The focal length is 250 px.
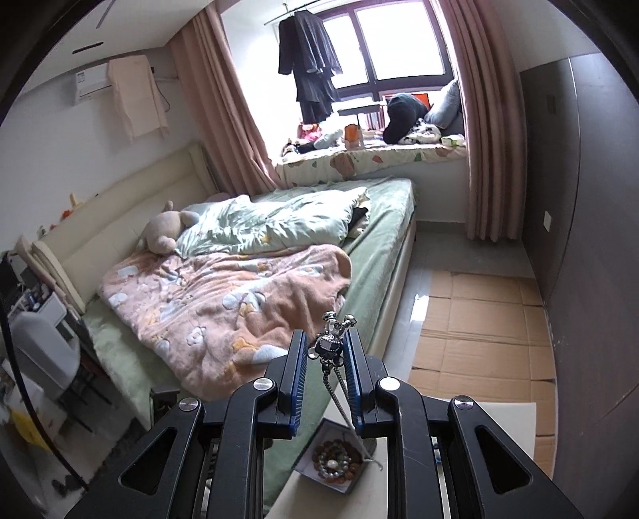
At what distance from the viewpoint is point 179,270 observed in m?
1.099

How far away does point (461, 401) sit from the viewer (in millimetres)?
64

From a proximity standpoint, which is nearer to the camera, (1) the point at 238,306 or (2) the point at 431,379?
(1) the point at 238,306

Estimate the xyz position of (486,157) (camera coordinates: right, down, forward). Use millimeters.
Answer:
(928, -669, 1056)

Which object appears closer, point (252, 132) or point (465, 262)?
point (465, 262)

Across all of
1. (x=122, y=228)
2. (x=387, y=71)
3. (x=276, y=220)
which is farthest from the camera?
(x=387, y=71)

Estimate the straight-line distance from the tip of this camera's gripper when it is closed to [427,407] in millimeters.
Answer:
70

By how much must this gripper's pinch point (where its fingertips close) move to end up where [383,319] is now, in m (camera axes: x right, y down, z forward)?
(0.212, 0.122, 0.714)

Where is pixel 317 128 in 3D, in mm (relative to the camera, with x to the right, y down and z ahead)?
(-61, -1539, 2259)

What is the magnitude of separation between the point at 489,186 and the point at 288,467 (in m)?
1.607

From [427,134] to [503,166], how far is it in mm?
587

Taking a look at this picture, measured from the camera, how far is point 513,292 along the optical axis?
3.382ft

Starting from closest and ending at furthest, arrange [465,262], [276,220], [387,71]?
[276,220], [465,262], [387,71]

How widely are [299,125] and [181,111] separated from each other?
127.6 centimetres

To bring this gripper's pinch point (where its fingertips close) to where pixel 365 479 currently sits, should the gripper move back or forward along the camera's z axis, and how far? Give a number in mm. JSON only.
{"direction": "forward", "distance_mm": 181}

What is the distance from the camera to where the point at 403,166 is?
148.0 cm

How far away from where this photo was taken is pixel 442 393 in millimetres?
777

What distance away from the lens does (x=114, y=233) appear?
55.30 inches

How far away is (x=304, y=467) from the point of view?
33.8 cm

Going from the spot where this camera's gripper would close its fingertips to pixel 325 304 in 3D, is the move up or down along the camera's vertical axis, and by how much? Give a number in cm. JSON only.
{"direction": "down", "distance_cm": 3.9}

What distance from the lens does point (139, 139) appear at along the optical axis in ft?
4.837

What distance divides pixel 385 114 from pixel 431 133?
2.554 ft

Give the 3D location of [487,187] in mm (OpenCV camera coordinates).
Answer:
(973, -518, 1159)

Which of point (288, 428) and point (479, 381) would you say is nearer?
point (288, 428)

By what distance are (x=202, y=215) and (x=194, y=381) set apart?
49.87 inches

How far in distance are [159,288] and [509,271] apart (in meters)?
1.910

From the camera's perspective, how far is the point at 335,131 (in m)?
2.036
